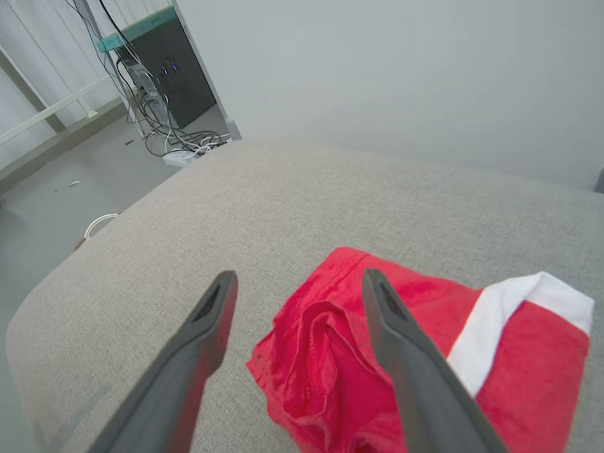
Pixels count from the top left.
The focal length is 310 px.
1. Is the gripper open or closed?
It is open.
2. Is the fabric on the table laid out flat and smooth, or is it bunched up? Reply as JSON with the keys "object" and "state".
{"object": "fabric", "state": "bunched up"}
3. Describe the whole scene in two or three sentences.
A crumpled red cloth with a white stripe lies on a grey, rounded-edge surface, with two dark gripper fingers reaching in from the bottom of the view. A plain pale panel stands behind the surface. At the upper left, a dark box-like unit with a tangle of cables sits over a grey floor.
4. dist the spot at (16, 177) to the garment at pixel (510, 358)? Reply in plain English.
Just about 239.9 cm.
